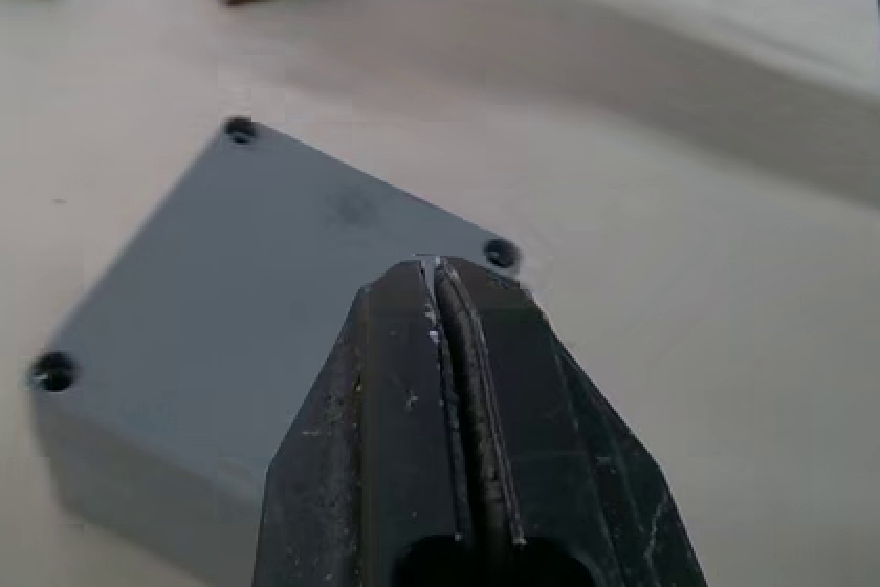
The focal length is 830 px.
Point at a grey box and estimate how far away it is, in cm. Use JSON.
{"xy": [177, 374], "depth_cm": 14.6}
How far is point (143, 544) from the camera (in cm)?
17.7
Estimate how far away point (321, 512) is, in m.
0.061
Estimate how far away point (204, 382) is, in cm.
14.6
